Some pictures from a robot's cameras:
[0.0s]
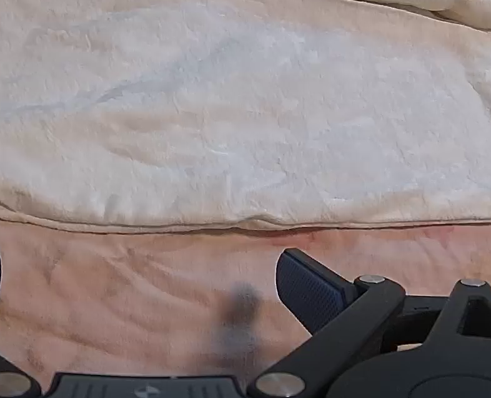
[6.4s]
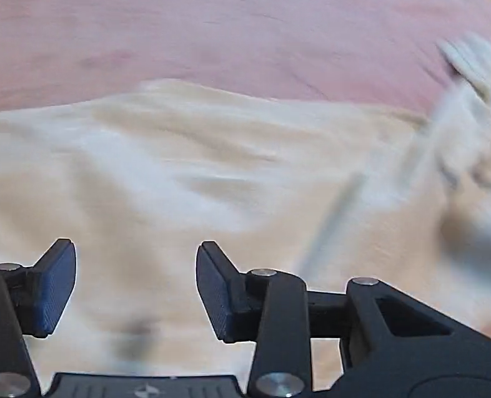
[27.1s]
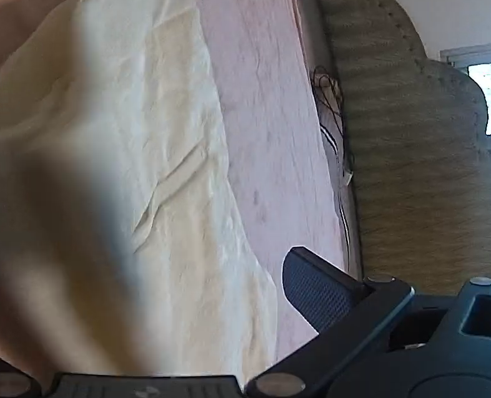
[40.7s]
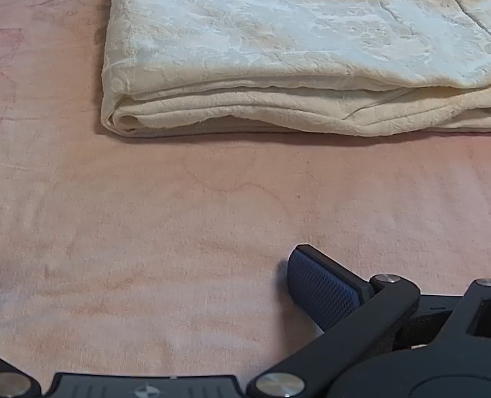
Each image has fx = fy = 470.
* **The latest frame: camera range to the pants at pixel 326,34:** 0.236 meters.
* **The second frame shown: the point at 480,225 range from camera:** 0.323 meters.
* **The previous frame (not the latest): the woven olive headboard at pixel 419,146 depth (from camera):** 1.634 meters.
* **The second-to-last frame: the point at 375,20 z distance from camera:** 1.400 meters.
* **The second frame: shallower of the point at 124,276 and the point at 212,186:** The point at 124,276.
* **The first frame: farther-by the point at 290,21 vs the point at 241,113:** 0.063 meters.
